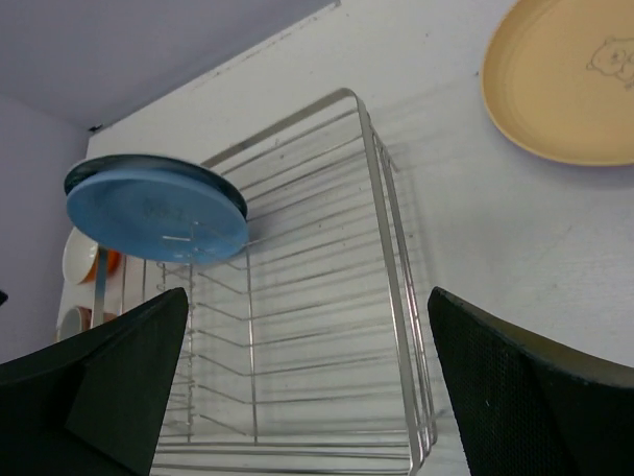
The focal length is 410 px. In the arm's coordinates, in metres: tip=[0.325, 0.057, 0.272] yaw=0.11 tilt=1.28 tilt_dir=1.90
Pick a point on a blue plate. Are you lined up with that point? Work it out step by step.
Blue plate: at (146, 214)
Spot straight below the gripper: (488, 332)
Offset right in the image ~ -0.333 m
Offset up in the image ~ 0.145 m
Image right, in the arm's axes = (cos(yaw), sin(yaw)) = (cos(0.11), sin(0.11)) = (0.994, 0.110)
Image up, in the arm's axes = (-sin(yaw), cos(yaw)) = (-0.110, 0.994)
Move = offset right * image right + offset up * image up = -0.333 * (0.994, 0.110) + 0.145 * (-0.110, 0.994) = (-0.347, 0.107) m
Target = tip + move = (0.325, 0.057) + (-0.347, 0.107) = (-0.022, 0.164) m
Length of the move = sqrt((-0.347)**2 + 0.107**2) = 0.363 m
Lined up (within 0.02 m)? 0.363 >= 0.02, so no
